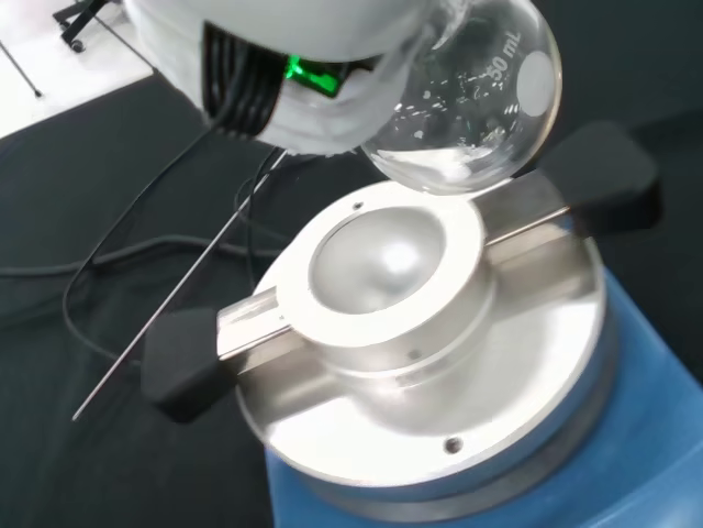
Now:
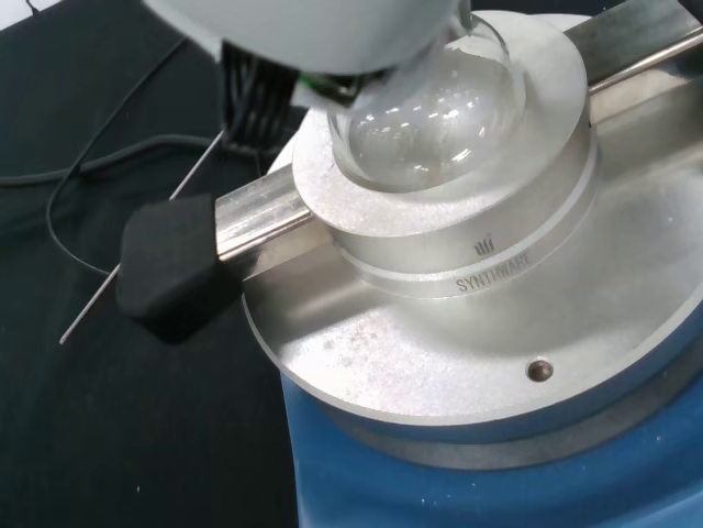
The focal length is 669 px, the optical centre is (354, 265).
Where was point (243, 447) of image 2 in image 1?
[232, 511]
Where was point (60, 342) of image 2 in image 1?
[73, 418]
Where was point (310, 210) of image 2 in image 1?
[289, 323]
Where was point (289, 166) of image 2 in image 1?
[274, 288]
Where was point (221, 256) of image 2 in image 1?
[221, 357]
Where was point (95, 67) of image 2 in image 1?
[107, 169]
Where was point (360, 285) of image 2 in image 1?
[327, 379]
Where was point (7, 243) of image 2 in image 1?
[24, 328]
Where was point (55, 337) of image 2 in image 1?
[68, 413]
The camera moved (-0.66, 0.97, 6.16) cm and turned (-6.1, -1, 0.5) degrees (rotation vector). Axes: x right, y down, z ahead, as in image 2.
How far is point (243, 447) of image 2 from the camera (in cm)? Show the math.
In image 1: (232, 511)
Lens distortion: small
Corrected for the turn = (232, 511) rotated by (6.1, 1, -0.5) degrees = (250, 433)
Shift in y = 433 - 447 = -14 px
Pixels from centre = 433 - 265 = 168 px
Depth = (focal length × move down - pixels from centre × move ahead) / shift = (669 × 0.97 - 168 × 6.16) / (-14) = (648.93 - 1034.88) / (-14) = -385.95 / (-14) = 27.6 cm
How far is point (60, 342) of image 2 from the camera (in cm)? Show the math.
In image 1: (73, 418)
Lens distortion: small
Corrected for the turn = (73, 418) rotated by (6.1, 1, -0.5) degrees = (93, 346)
Shift in x = 93 - 60 = 33 px
Pixels from centre = 93 - 354 = -261 px
Depth = (focal length × move right - pixels from centre × move ahead) / shift = (669 × (-0.66) - (-261) × 6.16) / 33 = (-441.54 - (-1607.76)) / 33 = 1166.22 / 33 = 35.3 cm
